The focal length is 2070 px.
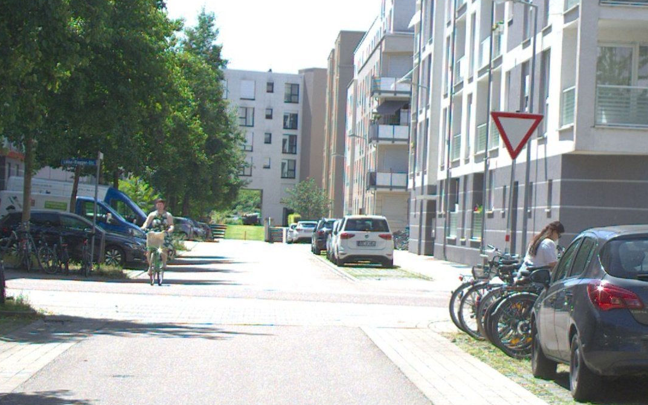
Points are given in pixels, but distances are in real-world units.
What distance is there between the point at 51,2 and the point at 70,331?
20.5 feet

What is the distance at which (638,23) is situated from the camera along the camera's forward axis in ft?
164

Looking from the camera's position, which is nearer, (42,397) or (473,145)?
(42,397)

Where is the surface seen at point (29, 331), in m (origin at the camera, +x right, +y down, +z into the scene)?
(-3.59, 1.56, 25.19)

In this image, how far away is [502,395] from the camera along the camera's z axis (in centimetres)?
1750

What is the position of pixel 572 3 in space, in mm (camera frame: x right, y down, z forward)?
(6203, -4910, 51746)

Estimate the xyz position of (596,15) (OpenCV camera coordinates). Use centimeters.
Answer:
(627, -425, 4775)

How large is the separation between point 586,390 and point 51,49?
13.4 m

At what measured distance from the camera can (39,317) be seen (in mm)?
27511

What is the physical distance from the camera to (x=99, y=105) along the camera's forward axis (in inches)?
1984

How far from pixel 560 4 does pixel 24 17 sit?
2508 cm

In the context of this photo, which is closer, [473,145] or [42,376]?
[42,376]

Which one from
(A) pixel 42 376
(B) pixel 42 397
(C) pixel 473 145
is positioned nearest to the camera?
(B) pixel 42 397

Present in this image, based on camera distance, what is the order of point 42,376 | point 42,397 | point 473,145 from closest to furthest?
point 42,397 → point 42,376 → point 473,145

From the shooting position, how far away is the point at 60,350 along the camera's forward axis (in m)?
21.7

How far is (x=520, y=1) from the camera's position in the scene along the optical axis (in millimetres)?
65210

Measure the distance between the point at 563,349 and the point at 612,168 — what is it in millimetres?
29845

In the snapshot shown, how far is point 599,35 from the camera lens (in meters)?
47.5

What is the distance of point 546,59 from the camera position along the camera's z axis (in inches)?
2282

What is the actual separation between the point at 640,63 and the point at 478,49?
27498mm

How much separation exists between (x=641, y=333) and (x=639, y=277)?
1.52ft

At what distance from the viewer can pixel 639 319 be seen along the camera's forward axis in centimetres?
1686
